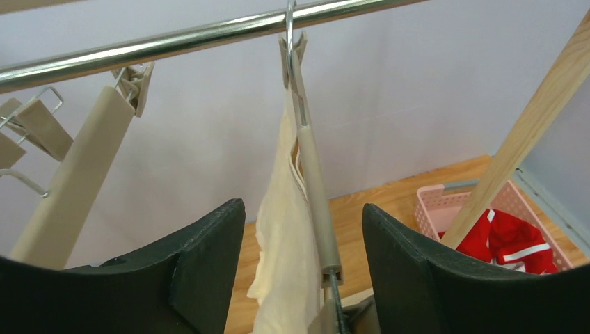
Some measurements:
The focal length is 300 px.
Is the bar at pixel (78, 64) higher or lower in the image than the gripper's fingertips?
Higher.
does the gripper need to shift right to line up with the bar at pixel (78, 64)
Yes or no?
No.
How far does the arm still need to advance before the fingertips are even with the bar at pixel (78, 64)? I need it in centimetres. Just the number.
3.4
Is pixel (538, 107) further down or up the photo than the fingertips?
Up.
